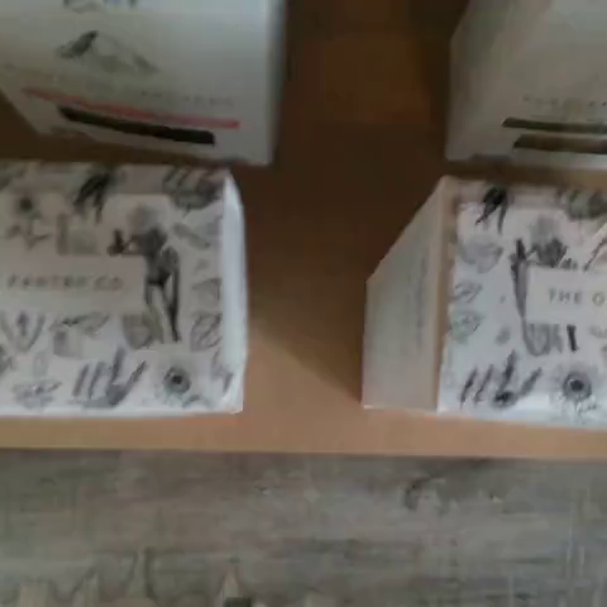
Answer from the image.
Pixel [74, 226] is 19 cm above the shelf.
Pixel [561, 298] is 19 cm above the shelf.
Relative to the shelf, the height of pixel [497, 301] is 19 cm.
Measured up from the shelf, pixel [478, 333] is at 19 cm.
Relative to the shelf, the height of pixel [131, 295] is 19 cm.
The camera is 38 cm above the shelf.
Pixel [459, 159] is 0 cm above the shelf.
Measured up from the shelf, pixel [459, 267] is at 19 cm.
